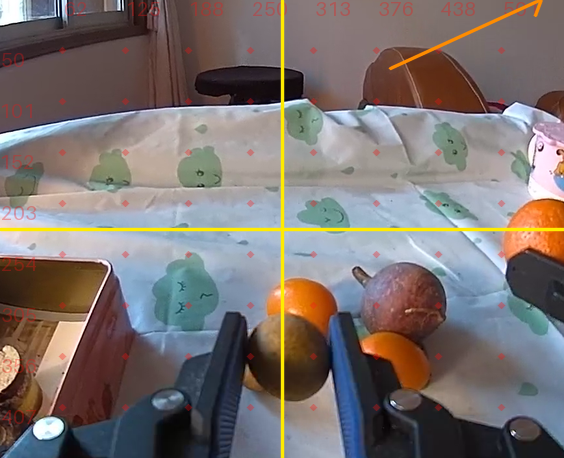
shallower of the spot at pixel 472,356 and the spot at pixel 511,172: spot at pixel 472,356
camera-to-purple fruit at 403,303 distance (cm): 19.0
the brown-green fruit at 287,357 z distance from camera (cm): 10.6
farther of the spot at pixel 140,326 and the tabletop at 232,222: tabletop at 232,222
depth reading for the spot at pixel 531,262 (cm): 11.5
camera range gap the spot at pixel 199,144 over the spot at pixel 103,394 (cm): 22.8
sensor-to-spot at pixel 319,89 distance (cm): 243.8
